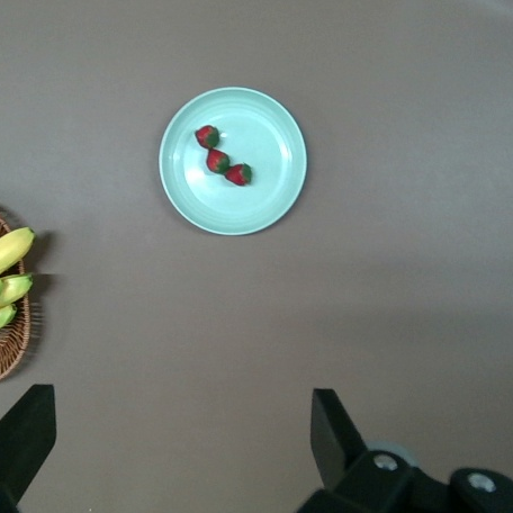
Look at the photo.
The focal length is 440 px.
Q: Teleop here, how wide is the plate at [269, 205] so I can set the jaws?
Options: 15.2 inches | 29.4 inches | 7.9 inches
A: 7.9 inches
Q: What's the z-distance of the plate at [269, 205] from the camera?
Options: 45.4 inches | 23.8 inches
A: 23.8 inches
